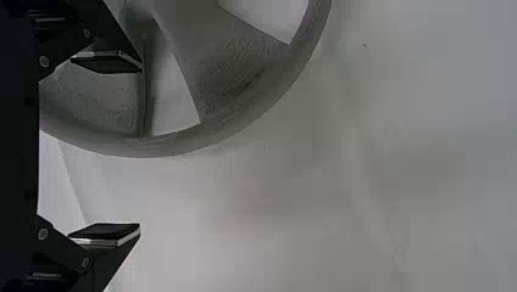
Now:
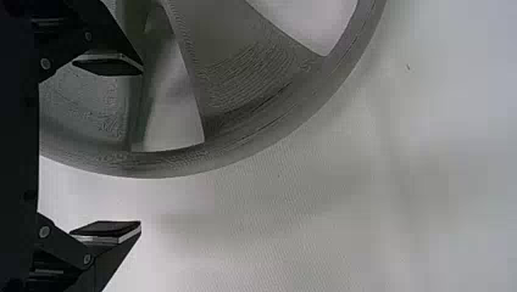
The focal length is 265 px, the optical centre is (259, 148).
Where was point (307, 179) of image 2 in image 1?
[288, 147]
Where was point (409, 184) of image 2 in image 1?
[372, 143]
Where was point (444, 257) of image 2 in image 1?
[406, 200]
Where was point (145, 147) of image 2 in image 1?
[153, 133]
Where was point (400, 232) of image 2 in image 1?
[368, 184]
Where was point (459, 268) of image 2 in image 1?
[418, 208]
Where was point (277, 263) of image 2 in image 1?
[270, 218]
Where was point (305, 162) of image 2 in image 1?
[285, 133]
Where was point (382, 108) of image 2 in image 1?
[345, 82]
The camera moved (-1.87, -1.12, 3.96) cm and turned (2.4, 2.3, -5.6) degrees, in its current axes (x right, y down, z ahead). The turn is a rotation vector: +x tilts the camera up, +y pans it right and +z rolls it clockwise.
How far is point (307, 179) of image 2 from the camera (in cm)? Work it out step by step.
Match in image 1: (288, 147)
Lens distortion: small
Corrected for the turn = (288, 147) rotated by (-2.4, -2.3, 5.6) degrees = (277, 160)
Shift in x = 277 − 307 = -30 px
Pixels from centre = 277 − 259 = 18 px
Depth = (focal length × move right − pixels from centre × move ahead) / shift = (265 × (-1.87) − 18 × 3.96) / (-30) = (-495.55 − 71.28) / (-30) = -566.83 / (-30) = 18.9 cm
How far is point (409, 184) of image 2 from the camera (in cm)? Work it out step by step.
Match in image 1: (372, 143)
Lens distortion: small
Corrected for the turn = (372, 143) rotated by (-2.4, -2.3, 5.6) degrees = (359, 164)
Shift in x = 359 − 409 = -50 px
Pixels from centre = 359 − 259 = 100 px
Depth = (focal length × move right − pixels from centre × move ahead) / shift = (265 × (-1.87) − 100 × 3.96) / (-50) = (-495.55 − 396) / (-50) = -891.55 / (-50) = 17.8 cm
